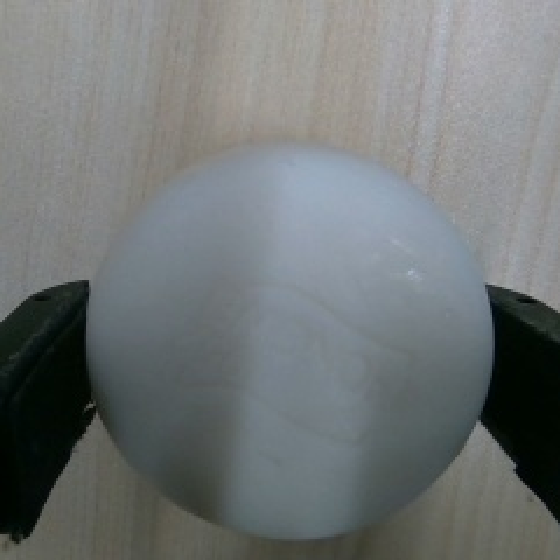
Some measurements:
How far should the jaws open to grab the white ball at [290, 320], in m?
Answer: 0.056 meters
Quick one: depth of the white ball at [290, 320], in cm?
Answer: 6.7 centimeters
